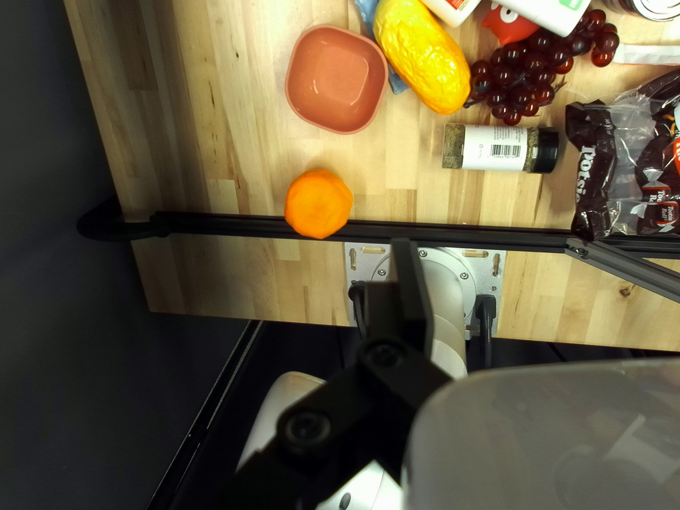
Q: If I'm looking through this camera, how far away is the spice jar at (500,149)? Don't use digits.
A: Eighteen inches.
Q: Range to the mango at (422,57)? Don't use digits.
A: Seventeen inches.
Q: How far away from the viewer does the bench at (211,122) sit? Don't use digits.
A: Twenty-two inches.
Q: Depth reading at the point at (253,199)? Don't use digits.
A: Twenty-four inches.
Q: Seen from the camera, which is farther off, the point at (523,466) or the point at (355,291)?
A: The point at (355,291).
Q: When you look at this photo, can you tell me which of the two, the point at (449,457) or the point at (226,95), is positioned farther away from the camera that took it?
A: The point at (226,95).
